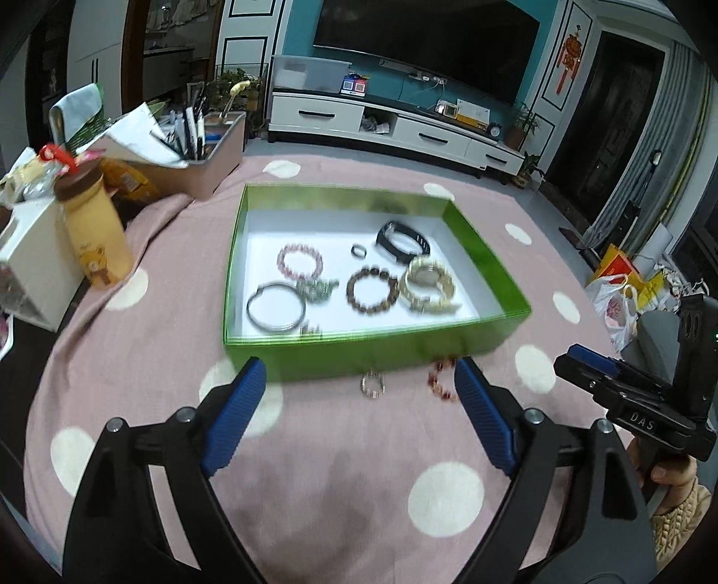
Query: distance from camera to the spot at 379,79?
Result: 1.636 m
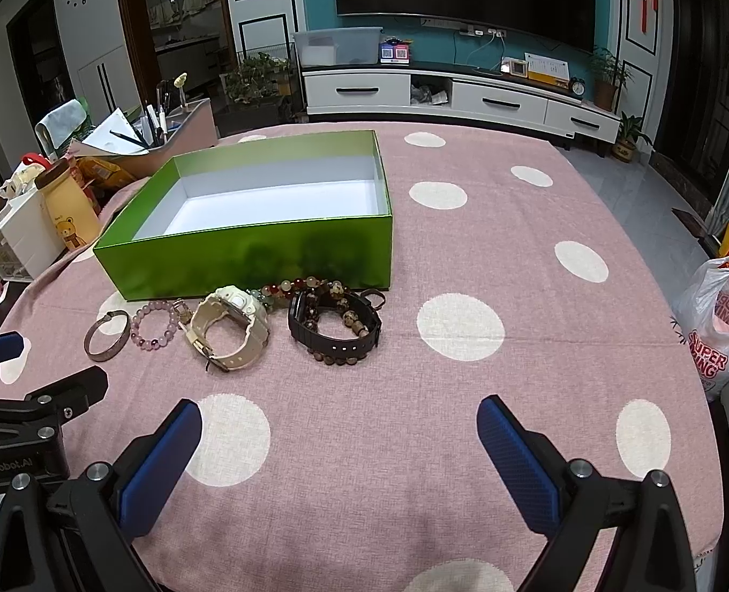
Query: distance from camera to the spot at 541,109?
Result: 1.538 m
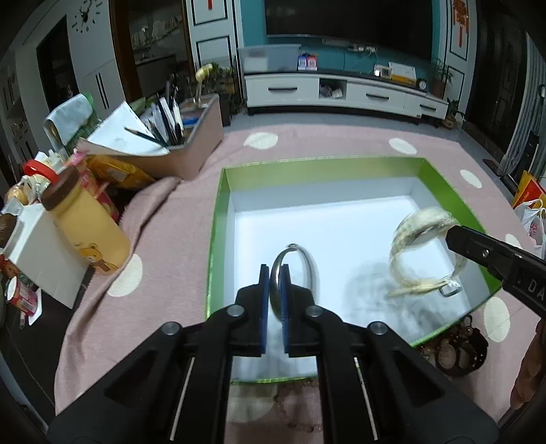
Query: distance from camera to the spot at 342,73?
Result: 1.413 m
